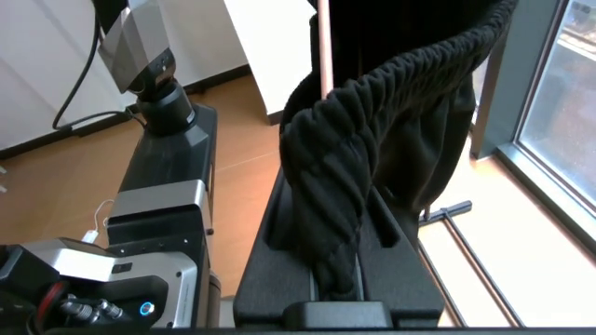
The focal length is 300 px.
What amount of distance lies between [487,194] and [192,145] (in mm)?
1216

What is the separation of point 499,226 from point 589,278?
10.97 inches

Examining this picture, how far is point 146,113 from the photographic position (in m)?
0.52

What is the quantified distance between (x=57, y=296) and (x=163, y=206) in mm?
166

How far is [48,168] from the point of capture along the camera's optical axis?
2277 millimetres

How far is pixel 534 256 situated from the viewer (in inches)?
40.03

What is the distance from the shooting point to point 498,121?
1130 millimetres

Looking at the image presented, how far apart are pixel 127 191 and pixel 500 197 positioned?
1323 millimetres

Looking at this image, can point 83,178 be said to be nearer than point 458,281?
No

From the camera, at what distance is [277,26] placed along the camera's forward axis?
1.49m

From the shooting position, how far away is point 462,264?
1.07 metres

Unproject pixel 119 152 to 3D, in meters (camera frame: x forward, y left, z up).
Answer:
(2.148, 1.259, 0.115)

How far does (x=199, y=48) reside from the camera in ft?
6.54

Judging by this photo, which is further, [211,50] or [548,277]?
[211,50]

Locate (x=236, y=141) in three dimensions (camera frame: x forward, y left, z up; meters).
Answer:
(1.830, 0.356, 0.160)

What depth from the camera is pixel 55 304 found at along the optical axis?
31.0 cm

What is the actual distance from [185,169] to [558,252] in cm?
122.7

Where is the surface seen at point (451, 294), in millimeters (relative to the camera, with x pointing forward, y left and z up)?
(1020, -539, -435)

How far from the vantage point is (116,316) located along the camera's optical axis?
36.6 cm

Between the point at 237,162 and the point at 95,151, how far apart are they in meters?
1.31

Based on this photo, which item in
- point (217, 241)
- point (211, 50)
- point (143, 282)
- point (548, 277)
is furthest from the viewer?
point (211, 50)

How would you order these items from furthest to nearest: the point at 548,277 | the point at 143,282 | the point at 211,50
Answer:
the point at 211,50 → the point at 548,277 → the point at 143,282

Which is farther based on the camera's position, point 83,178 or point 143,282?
point 83,178
